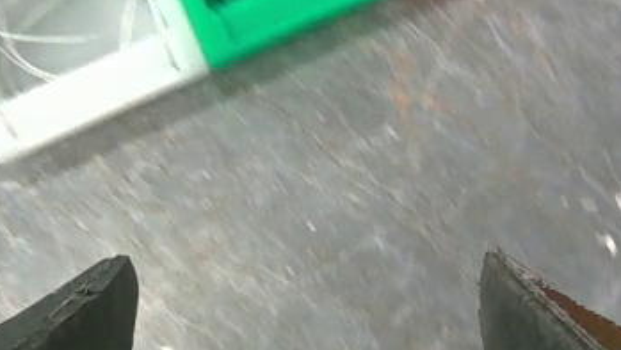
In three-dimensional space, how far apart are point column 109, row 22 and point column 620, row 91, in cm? 29.4 centimeters
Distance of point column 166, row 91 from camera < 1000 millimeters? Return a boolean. true
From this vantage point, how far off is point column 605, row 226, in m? 0.403 meters
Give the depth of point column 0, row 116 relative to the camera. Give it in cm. 38.8 centimeters
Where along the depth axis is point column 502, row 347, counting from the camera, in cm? 13.4 centimeters
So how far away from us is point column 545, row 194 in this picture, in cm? 41.0 centimeters
